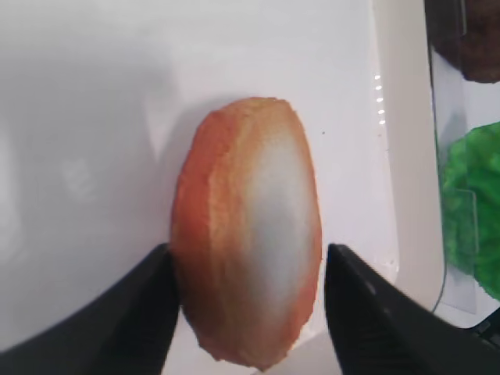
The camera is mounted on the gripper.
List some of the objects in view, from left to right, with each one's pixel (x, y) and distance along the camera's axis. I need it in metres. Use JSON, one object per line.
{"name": "white plastic tray", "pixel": [103, 102], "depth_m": 0.137}
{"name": "green leafy vegetable", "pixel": [470, 187], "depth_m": 0.243}
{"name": "dark brown object", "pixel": [474, 48], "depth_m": 0.204}

